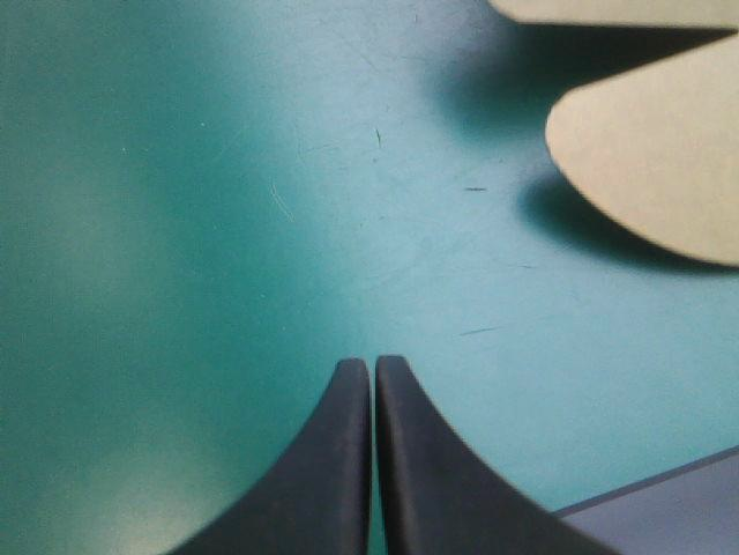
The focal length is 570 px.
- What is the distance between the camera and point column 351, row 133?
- Maybe 26.2 cm.
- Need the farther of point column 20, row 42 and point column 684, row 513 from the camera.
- Point column 20, row 42 is more distant.
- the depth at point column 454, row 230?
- I'd estimate 24.4 cm.
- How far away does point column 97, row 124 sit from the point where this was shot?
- Looks like 26.8 cm.
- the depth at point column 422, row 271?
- The depth is 23.8 cm.
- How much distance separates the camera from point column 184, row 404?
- I'd estimate 22.3 cm.
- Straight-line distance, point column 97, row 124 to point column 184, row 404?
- Roughly 13.8 cm in a straight line.
